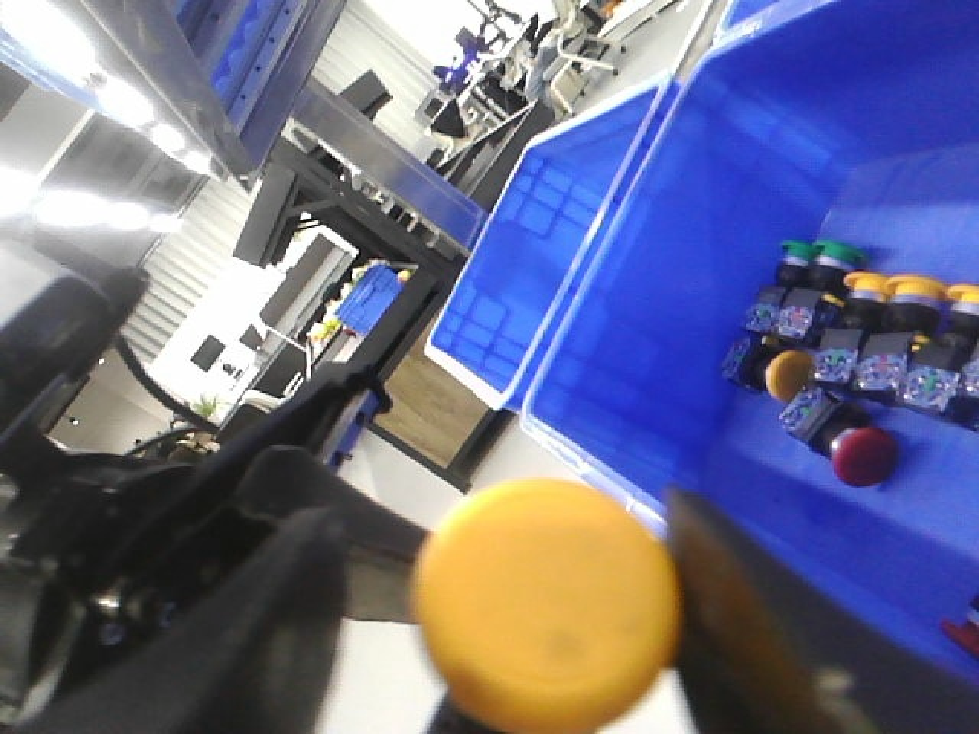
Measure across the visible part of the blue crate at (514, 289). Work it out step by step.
Real span ≈ 32.8 cm
Opposite edges: (467, 384), (610, 101)
Span in pixels = √((610 − 467)² + (384 − 101)²) = 317 px
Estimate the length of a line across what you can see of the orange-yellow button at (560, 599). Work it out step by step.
Real span ≈ 3.7 cm
Opposite edges: (434, 662), (664, 548)
Span in pixels = √((664 − 434)² + (662 − 548)²) = 257 px
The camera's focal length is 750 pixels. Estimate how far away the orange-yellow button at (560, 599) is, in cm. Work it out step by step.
Distance from the camera = focal length × real span / span in pixels = 750 × 3.7 / 257 = 10.8 cm
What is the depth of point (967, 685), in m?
0.067
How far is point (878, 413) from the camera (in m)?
0.483
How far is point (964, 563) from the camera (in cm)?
39.1
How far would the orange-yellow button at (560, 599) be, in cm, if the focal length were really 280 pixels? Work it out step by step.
Distance from the camera = focal length × real span / span in pixels = 280 × 3.7 / 257 = 4.0 cm
